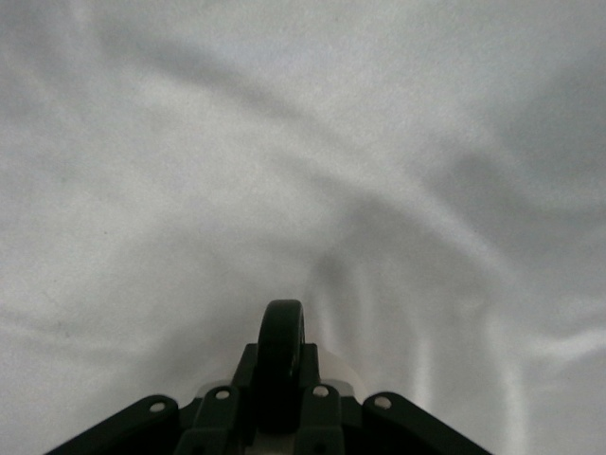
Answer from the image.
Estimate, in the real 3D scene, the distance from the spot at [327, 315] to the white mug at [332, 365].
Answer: Just about 3.2 centimeters.
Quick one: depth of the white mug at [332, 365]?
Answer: Roughly 18.8 centimeters.
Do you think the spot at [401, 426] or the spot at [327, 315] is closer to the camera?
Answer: The spot at [401, 426], I think.
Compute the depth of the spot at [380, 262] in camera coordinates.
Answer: It's roughly 20.4 centimeters from the lens.
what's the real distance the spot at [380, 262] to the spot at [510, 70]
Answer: Looks like 11.7 centimeters.
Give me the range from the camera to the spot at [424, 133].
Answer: About 18.9 centimeters from the camera.
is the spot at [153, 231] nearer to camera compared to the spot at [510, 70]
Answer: no
